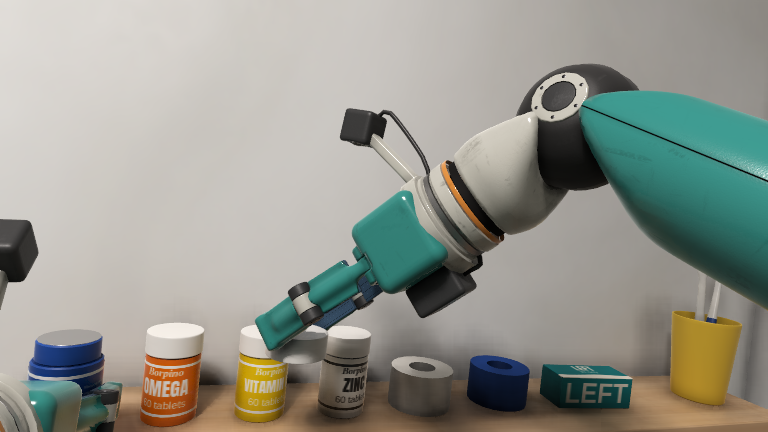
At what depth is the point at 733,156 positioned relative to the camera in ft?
0.633

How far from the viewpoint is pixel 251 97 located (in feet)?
1.583

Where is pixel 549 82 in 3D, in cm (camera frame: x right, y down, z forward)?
(9.1, -7.3, 26.2)

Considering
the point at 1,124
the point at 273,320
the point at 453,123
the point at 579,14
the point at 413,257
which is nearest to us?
the point at 413,257

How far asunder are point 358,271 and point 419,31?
0.339 metres

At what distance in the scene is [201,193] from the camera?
18.62 inches

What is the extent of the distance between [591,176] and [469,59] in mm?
338

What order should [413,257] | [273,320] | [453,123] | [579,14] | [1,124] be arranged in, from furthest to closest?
[579,14] → [453,123] → [1,124] → [273,320] → [413,257]

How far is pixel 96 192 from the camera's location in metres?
0.444

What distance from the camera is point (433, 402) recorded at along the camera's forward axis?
0.464 meters

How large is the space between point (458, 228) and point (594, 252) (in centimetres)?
41.9

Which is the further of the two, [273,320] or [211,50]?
[211,50]

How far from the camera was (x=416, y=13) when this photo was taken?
0.532 metres

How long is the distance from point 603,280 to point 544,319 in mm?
102

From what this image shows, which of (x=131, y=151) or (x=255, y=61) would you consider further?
(x=255, y=61)

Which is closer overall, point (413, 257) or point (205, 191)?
point (413, 257)

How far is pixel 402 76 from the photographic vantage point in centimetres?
53.2

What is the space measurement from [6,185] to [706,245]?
0.520 meters

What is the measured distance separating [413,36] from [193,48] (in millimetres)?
232

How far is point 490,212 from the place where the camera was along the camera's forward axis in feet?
0.897

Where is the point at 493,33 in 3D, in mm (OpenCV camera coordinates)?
(129, -215, 564)

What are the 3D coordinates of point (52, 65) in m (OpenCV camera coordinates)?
(-0.297, -0.135, 0.428)

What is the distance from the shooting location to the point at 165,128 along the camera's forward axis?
459mm
